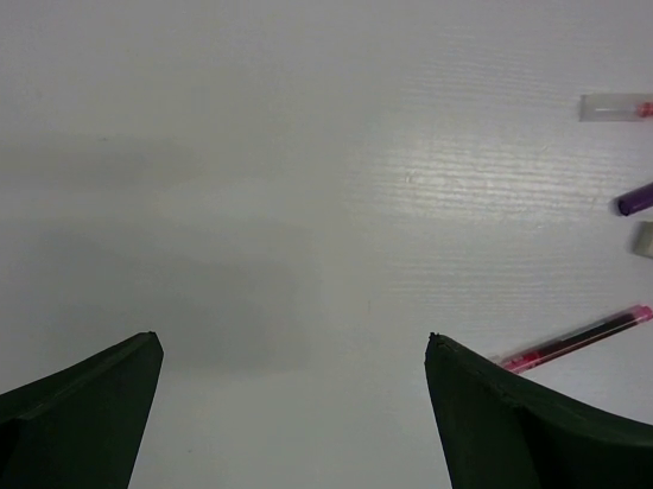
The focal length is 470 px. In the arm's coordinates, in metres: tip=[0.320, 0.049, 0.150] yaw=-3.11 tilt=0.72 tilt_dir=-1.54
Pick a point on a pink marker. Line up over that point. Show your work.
Pink marker: at (555, 349)
Spot straight below the gripper: (298, 281)
Offset right in the image ≈ 0.165 m
Offset up in the image ≈ -0.046 m
Image right, in the arm's axes = (cos(yaw), sin(yaw)) = (cos(-3.11), sin(-3.11)) = (-1.000, -0.032)
Image up, in the arm's axes = (-sin(yaw), cos(yaw)) = (0.032, -1.000)
Move = offset right × image right + offset up × image up = 0.165 × (-1.000, -0.032) + (-0.046) × (0.032, -1.000) = (-0.166, 0.041) m
New position = tip + move = (0.320, 0.049) + (-0.166, 0.041) = (0.154, 0.090) m
Distance to move = √((-0.166)² + 0.041²) = 0.171 m
Already lined up (within 0.02 m)? 0.171 ≥ 0.02, so no
